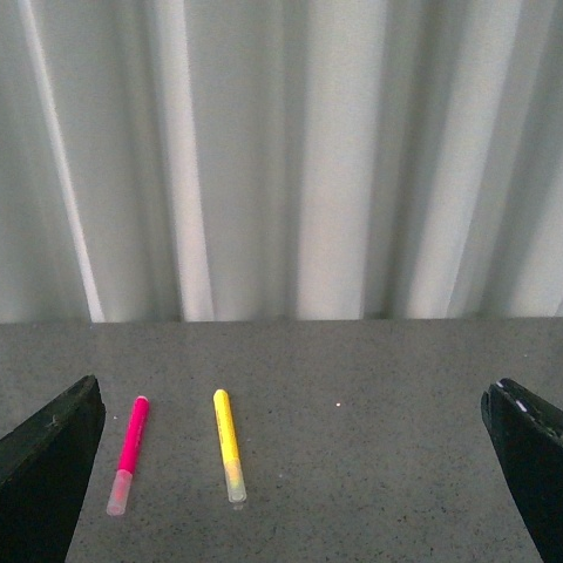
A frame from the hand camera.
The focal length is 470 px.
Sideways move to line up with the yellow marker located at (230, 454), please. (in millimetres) Left: 26 millimetres.
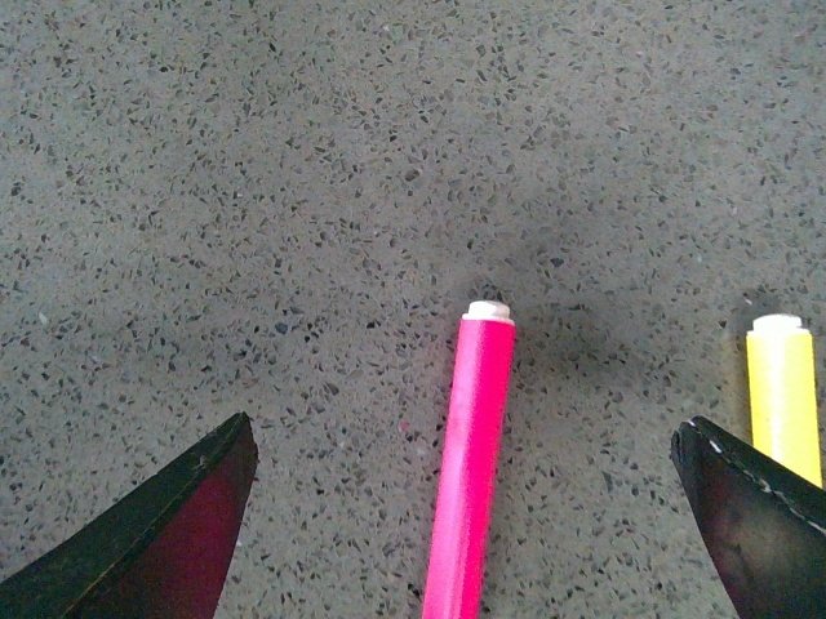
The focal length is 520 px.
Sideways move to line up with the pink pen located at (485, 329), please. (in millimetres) Right: 12 millimetres.
